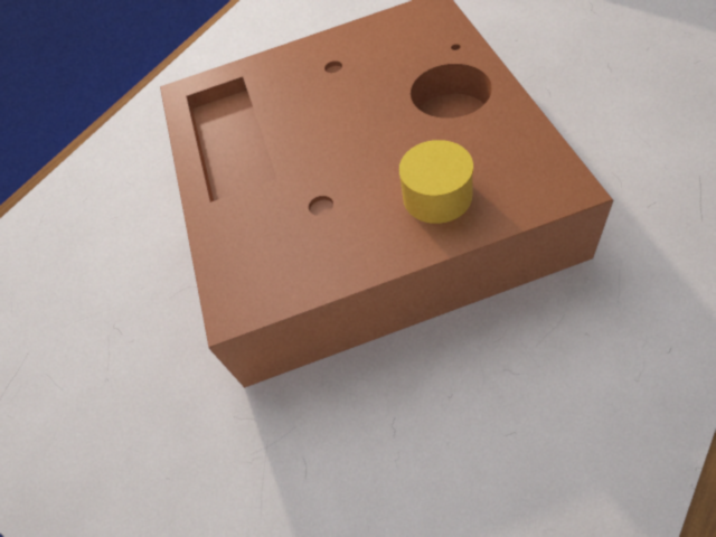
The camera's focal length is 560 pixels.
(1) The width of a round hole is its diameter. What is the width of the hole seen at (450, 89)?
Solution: Approx. 3.9 cm
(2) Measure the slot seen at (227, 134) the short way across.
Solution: Approx. 3.2 cm
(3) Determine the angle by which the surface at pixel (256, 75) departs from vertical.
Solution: Approx. 90 degrees
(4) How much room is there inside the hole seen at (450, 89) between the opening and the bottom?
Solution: Approx. 1.9 cm
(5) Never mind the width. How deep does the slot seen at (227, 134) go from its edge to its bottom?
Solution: Approx. 0.9 cm
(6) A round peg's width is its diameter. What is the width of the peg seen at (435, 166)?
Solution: Approx. 2.9 cm
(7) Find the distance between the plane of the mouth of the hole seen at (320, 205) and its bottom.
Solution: Approx. 0.3 cm
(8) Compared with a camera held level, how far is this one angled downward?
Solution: Approx. 56 degrees
